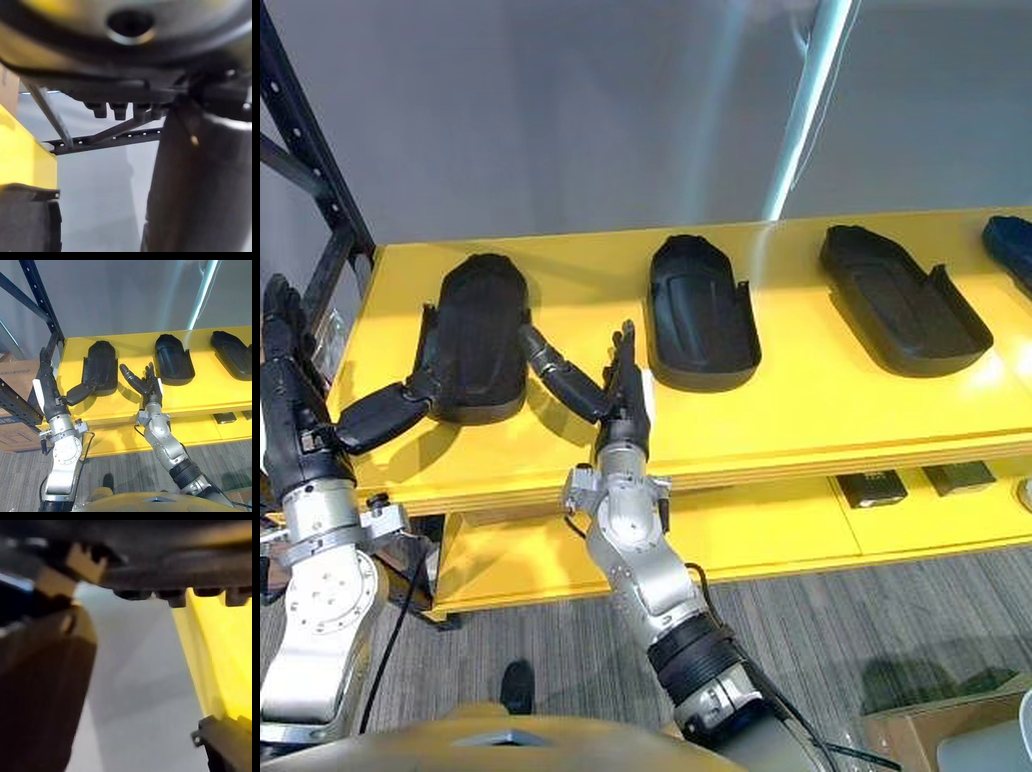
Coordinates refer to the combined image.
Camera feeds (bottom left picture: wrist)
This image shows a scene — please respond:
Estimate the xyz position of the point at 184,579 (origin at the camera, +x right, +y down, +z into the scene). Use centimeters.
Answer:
(1.7, -1.9, 7.1)

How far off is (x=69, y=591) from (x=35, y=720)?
0.094ft

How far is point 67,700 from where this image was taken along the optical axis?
0.210 feet

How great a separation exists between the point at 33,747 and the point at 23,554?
0.134 feet

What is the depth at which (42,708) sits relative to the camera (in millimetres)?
57

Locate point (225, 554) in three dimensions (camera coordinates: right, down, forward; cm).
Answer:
(2.3, -2.1, 5.7)

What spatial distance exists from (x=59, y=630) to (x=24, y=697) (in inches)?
0.57

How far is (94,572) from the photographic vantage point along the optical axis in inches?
2.49

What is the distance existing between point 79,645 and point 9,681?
0.057 ft

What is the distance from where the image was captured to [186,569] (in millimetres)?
65

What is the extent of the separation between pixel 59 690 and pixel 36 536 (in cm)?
3.4

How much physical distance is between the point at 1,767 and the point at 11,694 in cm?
1.5

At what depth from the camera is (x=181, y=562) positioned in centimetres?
6.2

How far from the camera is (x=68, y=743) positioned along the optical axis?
0.070m

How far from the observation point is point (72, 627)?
0.194ft

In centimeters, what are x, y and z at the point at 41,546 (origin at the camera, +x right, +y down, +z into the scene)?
(-1.8, -2.1, 5.7)

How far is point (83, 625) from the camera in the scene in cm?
6.3

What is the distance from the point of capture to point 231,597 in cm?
9.8
